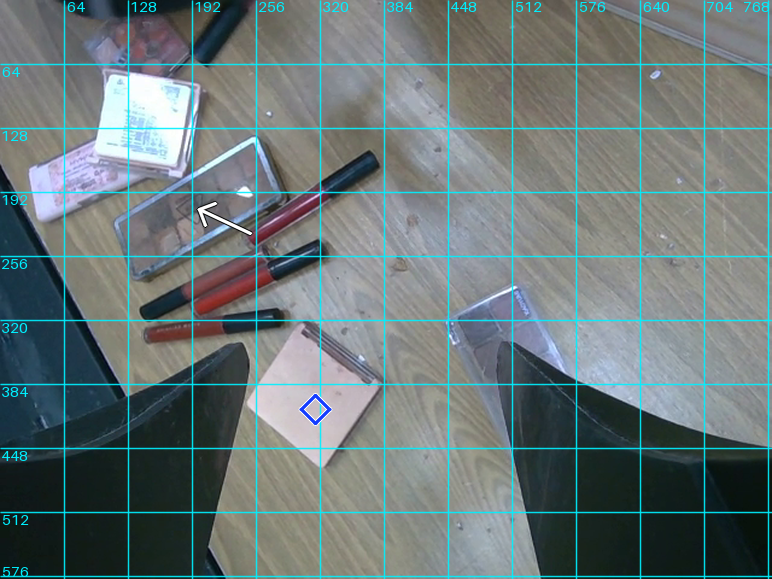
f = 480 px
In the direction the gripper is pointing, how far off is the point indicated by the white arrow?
17.6 cm.
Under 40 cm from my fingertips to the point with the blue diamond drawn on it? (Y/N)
Y.
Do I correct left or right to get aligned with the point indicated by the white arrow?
Left.
